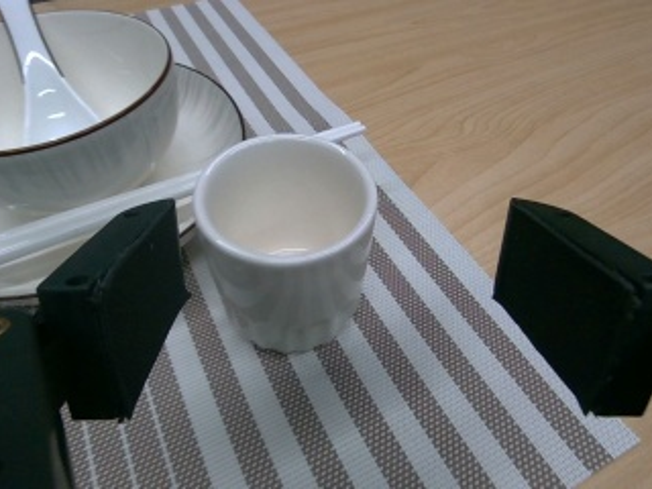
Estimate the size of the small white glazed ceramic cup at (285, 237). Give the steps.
True size ≈ 8.6 cm
Endpoints: (285, 135), (285, 351)
Size in the image = 351 - 135 = 216 px
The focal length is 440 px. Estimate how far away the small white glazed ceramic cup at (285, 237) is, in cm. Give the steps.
Depth = focal length × true size / size in the image = 440 × 8.6 / 216 = 17.5 cm
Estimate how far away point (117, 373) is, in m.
0.07
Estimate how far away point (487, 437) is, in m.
0.17
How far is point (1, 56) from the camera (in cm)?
21.8
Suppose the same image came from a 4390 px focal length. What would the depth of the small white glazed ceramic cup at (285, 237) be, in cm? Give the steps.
Depth = focal length × true size / size in the image = 4390 × 8.6 / 216 = 174.8 cm
